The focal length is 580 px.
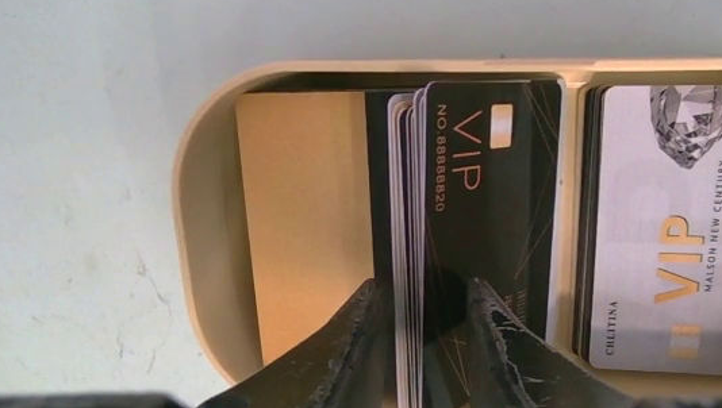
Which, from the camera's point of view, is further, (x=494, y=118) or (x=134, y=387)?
(x=134, y=387)

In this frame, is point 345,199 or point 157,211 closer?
point 345,199

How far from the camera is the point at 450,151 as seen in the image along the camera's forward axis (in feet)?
0.46

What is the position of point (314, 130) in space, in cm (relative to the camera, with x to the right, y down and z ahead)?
(-1.2, -1.9, 15.4)

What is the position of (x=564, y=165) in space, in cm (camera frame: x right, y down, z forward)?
(5.7, -1.1, 15.8)

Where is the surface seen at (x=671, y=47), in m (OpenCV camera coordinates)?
(0.088, -0.045, 0.157)

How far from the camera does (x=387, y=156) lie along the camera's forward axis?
0.14m

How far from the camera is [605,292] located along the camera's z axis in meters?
0.16

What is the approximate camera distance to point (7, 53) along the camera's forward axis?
21.6 centimetres

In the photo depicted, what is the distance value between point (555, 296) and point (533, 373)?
0.289 ft

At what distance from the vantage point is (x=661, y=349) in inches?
6.45

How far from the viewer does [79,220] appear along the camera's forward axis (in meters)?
0.23

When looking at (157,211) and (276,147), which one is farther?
(157,211)

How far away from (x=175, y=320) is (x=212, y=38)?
105mm

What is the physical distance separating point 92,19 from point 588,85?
161 millimetres

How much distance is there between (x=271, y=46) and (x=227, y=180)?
48mm

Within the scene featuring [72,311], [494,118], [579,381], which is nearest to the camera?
[579,381]

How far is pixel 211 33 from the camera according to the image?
0.19 m

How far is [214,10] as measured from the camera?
0.19m

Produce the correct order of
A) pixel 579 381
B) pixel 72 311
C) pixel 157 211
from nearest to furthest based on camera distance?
pixel 579 381 < pixel 157 211 < pixel 72 311

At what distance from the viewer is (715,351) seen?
6.28 inches

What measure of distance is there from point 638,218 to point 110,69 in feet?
0.58

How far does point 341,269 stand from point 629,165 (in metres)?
0.09
